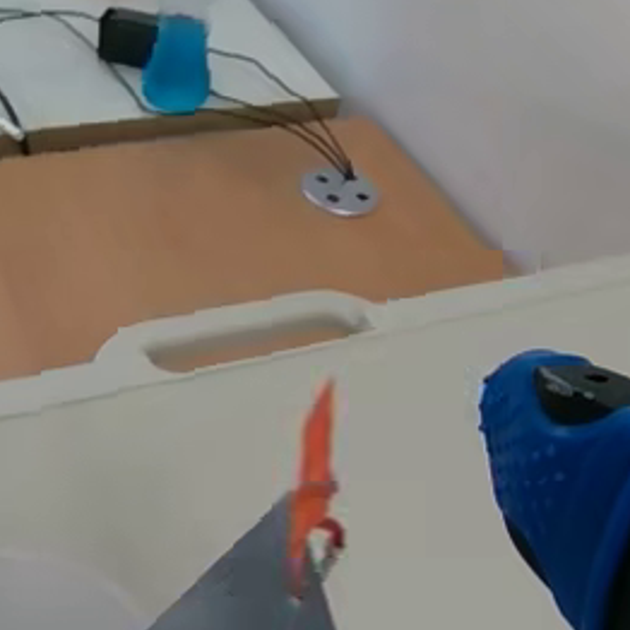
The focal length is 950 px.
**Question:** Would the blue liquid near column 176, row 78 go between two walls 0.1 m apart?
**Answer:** yes

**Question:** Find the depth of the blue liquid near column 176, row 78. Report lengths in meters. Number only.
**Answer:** 0.914

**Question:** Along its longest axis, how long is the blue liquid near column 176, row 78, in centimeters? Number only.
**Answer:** 9.0

